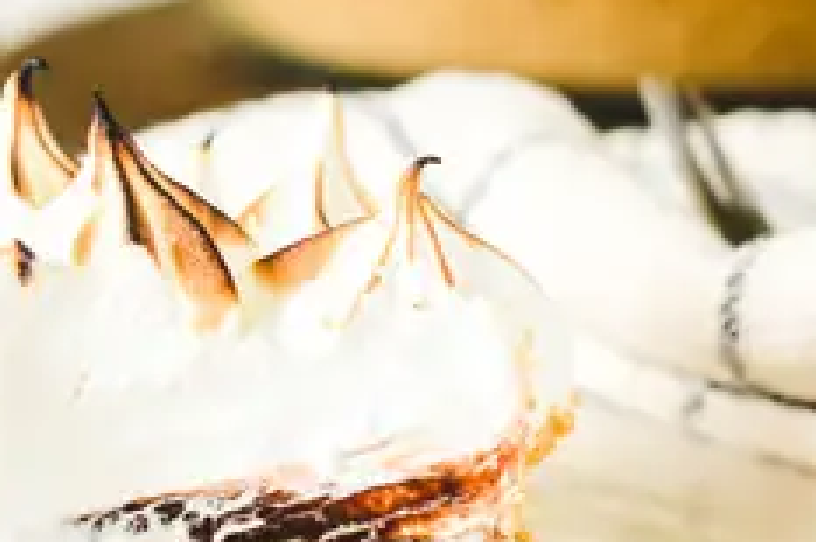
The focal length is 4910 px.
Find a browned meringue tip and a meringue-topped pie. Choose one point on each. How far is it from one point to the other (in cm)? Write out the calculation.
Browned meringue tip: pixel (155, 218), depth ≈ 57.3 cm
Meringue-topped pie: pixel (89, 445), depth ≈ 56.5 cm
Offset across the image ≈ 2.8 cm
Depth offset = 57.3 - 56.5 = 0.8 cm
Distance = √(offset across the image² + depth offset²) = √(2.8² + 0.8²) = 2.9 cm
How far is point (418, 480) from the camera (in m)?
0.572
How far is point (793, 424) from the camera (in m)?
0.647
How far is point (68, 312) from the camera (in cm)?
56.4
